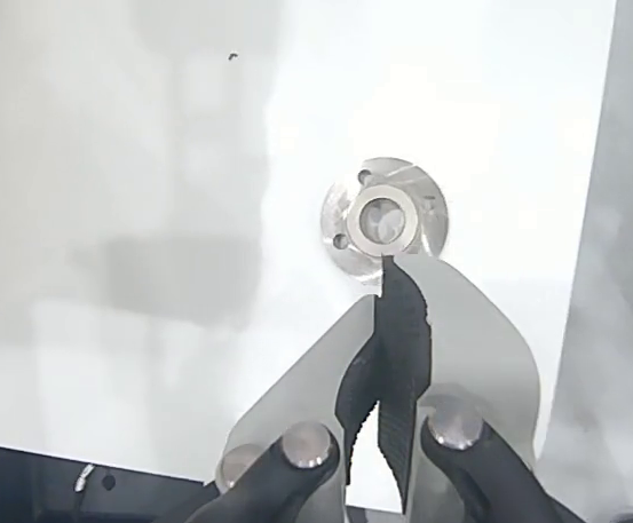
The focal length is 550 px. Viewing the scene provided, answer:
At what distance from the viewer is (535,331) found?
0.239 meters

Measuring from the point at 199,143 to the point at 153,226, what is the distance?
0.145 ft

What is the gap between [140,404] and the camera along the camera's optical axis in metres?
0.278

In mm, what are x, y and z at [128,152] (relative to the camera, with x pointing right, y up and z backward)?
(-87, 50, -272)

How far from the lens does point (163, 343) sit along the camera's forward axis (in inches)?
10.79

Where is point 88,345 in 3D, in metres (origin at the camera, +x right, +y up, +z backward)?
(-0.111, -0.041, -0.282)

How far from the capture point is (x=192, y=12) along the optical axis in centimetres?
26.3

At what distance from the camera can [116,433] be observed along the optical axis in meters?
0.281

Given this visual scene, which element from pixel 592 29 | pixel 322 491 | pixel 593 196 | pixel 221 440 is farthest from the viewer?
pixel 593 196

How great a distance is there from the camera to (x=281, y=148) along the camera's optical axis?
0.846 ft

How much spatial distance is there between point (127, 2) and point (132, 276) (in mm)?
125

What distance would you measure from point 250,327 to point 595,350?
0.711m

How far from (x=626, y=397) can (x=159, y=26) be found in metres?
0.824

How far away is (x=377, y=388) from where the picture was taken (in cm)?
11.4

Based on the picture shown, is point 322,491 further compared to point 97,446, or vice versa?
point 97,446

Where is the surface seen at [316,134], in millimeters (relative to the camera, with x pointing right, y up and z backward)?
(-1, 57, -254)

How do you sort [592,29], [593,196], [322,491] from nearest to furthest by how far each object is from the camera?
[322,491] < [592,29] < [593,196]

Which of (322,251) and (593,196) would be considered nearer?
(322,251)

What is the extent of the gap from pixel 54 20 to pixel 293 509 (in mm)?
272

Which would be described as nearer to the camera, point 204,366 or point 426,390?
point 426,390

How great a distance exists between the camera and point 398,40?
0.246m

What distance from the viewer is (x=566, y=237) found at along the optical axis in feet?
0.770

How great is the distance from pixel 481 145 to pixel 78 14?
0.638 ft
